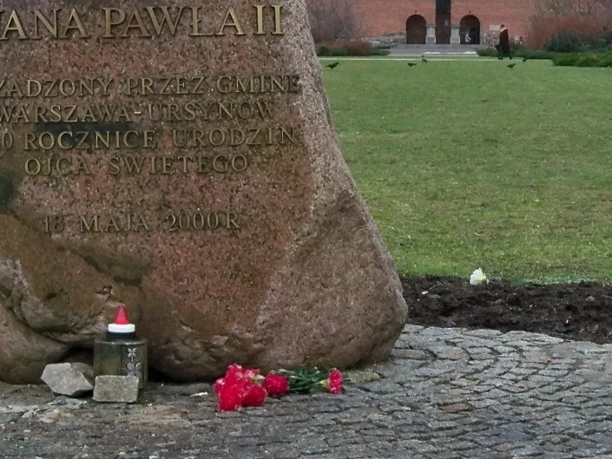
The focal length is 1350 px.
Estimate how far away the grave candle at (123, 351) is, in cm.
576.2
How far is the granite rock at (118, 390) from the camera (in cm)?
566.4
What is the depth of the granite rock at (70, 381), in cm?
580.5
